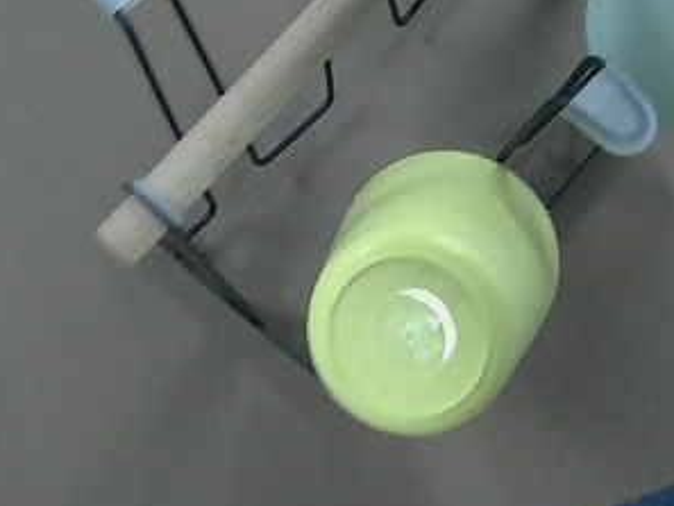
pixel (398, 393) range from camera (meters) = 0.290
pixel (604, 155) observed depth (meters) = 0.455
foreground pick, pixel (364, 78) vs pixel (389, 334) = pixel (389, 334)
pixel (561, 432) observed depth (meters) = 0.432
est. distance pixel (389, 334) to pixel (398, 393) (meters) = 0.016
depth reading for pixel (66, 12) (meters) = 0.481
distance camera to pixel (64, 123) (meters) = 0.469
